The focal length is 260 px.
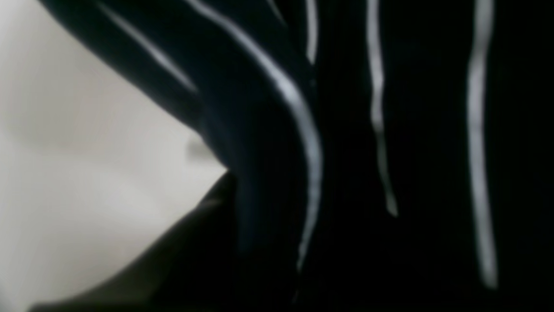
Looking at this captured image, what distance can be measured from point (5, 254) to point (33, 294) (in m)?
0.030

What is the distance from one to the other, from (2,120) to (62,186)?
0.034 meters

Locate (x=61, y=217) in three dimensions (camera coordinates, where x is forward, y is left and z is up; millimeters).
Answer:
(133, 106, -30)

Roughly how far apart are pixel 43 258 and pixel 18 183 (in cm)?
4.6

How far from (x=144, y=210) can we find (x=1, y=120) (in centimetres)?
6.7

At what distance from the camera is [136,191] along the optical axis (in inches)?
4.80

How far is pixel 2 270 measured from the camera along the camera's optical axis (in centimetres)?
15.1

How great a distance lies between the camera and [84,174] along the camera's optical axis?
0.401 ft

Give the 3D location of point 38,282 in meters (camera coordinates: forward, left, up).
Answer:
(0.151, 0.135, -0.072)

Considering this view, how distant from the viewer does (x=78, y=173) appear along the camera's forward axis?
12.2 cm

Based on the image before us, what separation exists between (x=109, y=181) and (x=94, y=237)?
0.120ft

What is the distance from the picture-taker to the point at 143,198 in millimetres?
123

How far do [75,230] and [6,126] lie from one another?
0.055 m

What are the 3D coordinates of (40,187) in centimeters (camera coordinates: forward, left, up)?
(12.7, 11.0, -1.5)

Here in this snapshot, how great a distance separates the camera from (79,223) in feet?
0.436

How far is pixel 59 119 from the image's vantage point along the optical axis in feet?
0.371

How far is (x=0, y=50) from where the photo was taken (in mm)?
103

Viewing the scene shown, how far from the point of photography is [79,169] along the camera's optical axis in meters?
0.121
